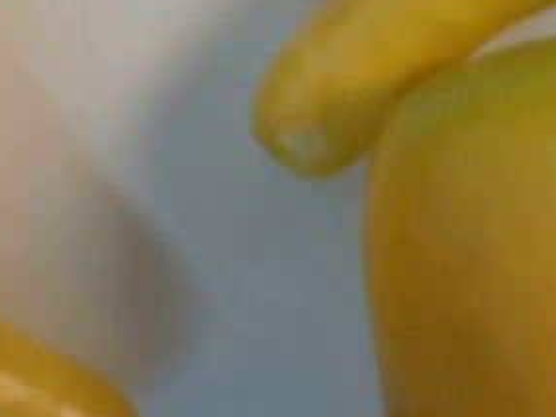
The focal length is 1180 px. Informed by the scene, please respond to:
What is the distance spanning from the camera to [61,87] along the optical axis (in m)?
0.129

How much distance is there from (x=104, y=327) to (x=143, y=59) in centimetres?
3.1

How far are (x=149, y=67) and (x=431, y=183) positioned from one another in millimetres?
45

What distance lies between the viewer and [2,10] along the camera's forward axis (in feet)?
0.417

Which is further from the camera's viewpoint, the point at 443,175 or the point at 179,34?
the point at 179,34

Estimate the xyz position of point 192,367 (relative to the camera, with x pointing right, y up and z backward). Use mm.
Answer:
(-10, -18, -137)

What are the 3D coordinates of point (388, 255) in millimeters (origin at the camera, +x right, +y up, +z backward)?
(9, -4, -98)

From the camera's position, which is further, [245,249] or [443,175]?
[245,249]

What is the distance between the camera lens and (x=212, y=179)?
0.432 feet

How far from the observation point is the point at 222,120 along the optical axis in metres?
0.130

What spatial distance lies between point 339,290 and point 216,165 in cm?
2.0

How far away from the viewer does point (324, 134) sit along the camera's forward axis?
113mm

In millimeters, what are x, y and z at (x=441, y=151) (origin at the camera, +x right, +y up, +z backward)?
(13, 4, -94)

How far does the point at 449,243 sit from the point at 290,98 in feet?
0.090

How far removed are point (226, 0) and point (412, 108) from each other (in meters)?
0.035

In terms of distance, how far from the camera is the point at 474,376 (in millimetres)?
89

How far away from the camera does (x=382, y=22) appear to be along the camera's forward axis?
108 mm

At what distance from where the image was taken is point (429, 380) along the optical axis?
93 mm

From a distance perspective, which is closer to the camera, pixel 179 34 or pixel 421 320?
pixel 421 320

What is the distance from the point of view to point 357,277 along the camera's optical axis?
0.438ft
